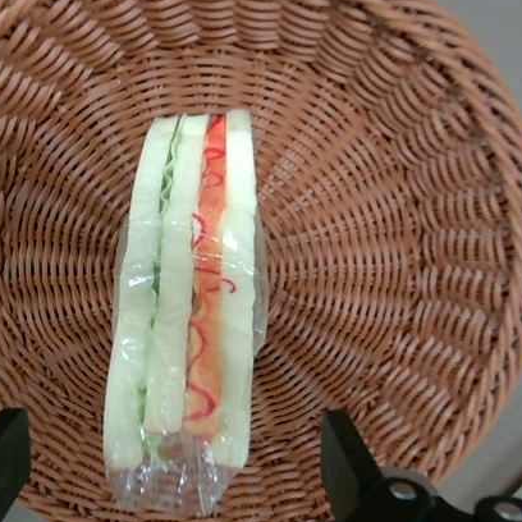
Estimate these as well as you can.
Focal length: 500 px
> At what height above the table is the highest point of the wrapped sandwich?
13.1 cm
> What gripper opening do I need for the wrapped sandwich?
5.3 cm
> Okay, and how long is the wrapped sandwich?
15.1 cm
